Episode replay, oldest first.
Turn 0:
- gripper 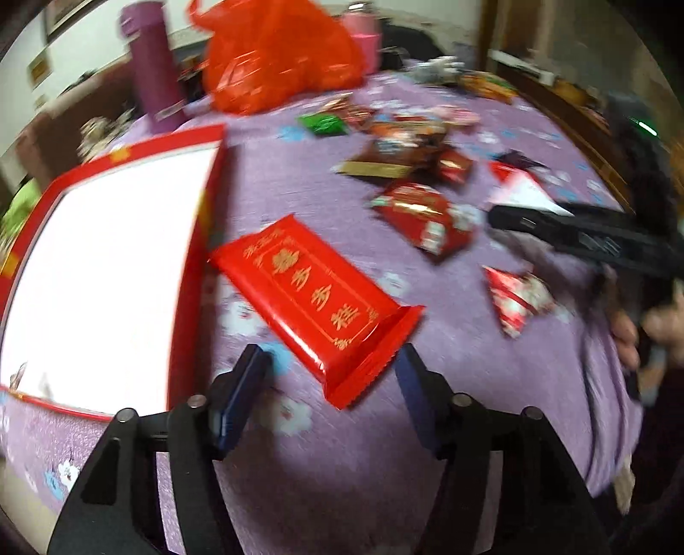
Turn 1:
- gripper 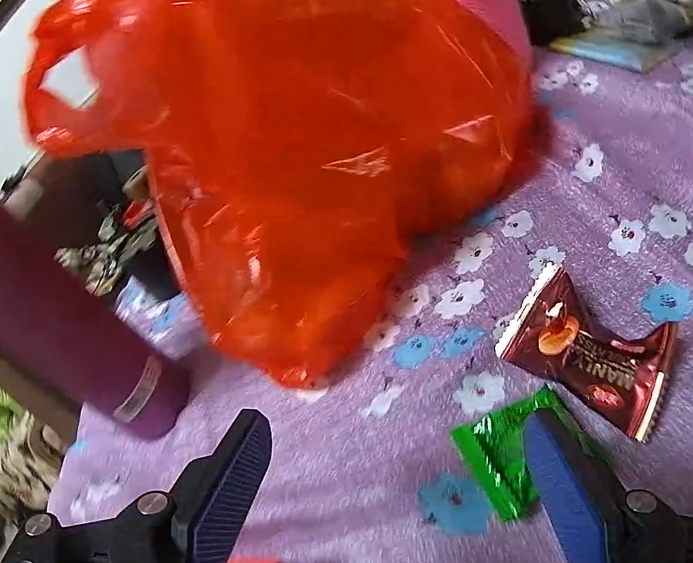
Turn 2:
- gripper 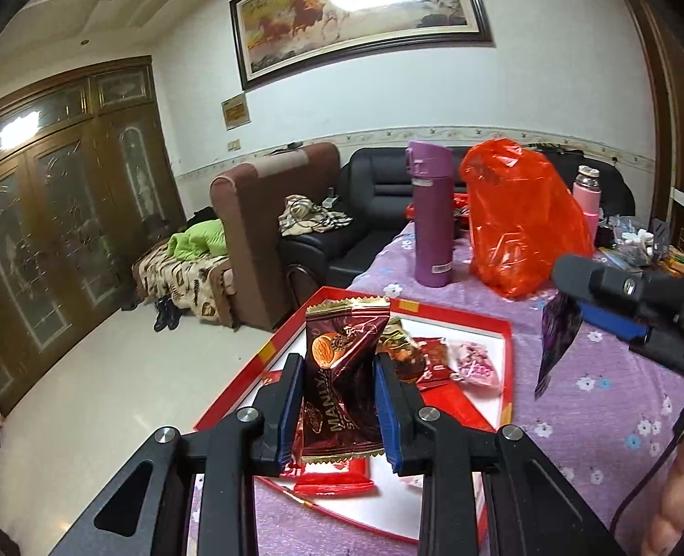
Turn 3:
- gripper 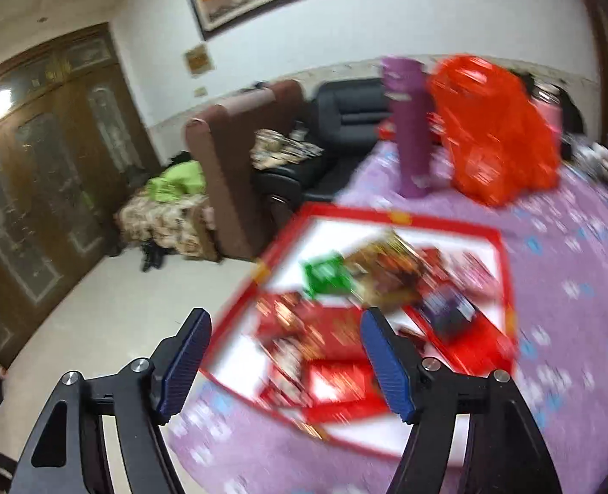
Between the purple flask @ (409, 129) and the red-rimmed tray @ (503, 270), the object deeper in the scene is the purple flask.
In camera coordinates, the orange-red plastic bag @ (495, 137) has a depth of 30 cm.
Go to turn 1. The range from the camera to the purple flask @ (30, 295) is 19 cm.
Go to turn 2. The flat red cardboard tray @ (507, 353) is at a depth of 27 cm.
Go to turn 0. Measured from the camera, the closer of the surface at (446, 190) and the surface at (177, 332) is the surface at (177, 332).
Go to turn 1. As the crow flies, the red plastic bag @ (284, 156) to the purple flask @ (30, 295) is 16 cm.
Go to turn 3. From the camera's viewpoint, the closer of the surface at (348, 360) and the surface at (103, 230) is the surface at (348, 360).
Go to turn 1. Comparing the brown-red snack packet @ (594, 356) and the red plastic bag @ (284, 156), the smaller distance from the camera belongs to the brown-red snack packet.
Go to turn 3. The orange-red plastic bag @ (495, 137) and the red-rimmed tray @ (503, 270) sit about 22 cm from each other.
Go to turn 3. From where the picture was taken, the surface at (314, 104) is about 154 cm away.
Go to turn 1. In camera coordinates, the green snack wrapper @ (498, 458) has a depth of 14 cm.
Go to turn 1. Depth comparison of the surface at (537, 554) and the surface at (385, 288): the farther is the surface at (385, 288).
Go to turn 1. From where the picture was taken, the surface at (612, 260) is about 18 cm away.
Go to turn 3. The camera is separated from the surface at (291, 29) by 142 cm.
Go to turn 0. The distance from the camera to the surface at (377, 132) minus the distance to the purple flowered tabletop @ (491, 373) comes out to 7 cm.
